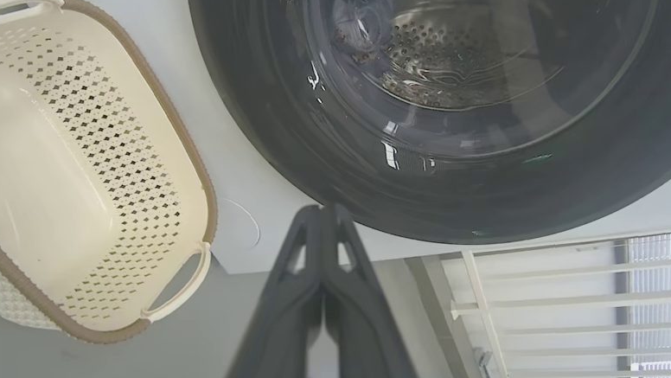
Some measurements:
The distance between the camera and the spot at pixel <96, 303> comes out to 429 millimeters.
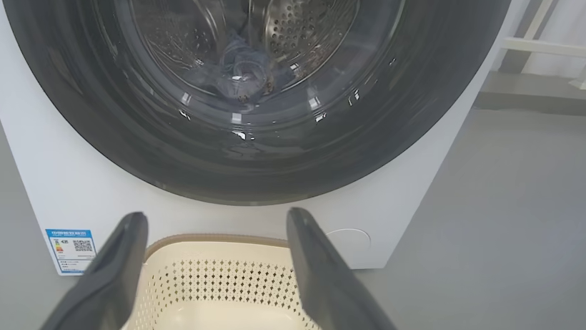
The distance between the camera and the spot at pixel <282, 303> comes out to 589 millimeters.
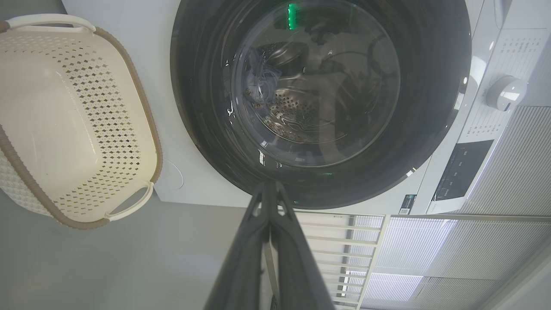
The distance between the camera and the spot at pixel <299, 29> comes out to 348 millimeters.
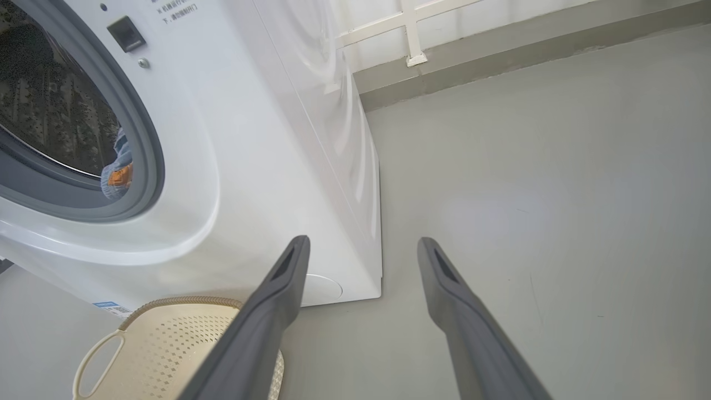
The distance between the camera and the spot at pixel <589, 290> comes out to 371 millimeters.
